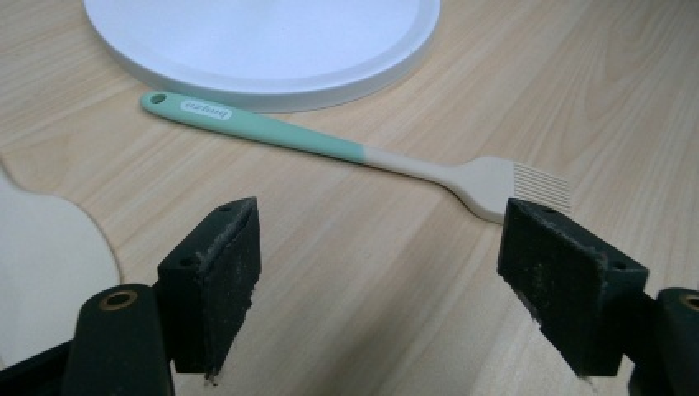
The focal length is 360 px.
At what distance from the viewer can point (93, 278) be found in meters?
0.13

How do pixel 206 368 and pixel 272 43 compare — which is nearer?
pixel 206 368

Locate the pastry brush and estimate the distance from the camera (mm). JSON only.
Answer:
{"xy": [355, 152], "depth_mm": 161}

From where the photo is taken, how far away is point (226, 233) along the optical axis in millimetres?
77

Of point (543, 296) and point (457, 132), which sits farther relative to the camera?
point (457, 132)

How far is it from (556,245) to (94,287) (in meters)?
0.15

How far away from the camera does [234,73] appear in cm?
17.5

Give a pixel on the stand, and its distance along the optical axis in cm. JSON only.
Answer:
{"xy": [272, 75], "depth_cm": 17.7}

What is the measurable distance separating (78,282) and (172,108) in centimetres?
8.2

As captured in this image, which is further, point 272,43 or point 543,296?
point 272,43

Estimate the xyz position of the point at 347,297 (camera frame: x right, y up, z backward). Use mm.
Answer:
(-1, -37, -134)

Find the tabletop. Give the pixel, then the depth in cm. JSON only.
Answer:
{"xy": [347, 273], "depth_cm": 13.9}

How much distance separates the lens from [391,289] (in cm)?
13.8

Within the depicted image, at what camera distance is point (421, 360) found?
12.6cm

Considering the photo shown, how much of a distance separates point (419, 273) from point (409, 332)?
0.076ft

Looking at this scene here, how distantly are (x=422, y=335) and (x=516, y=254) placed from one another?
5.6 centimetres

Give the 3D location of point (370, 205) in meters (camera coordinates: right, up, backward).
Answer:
(0.009, -0.003, -0.155)

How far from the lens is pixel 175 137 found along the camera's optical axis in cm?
16.4

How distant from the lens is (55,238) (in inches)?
5.30

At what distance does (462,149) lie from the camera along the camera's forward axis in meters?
0.18
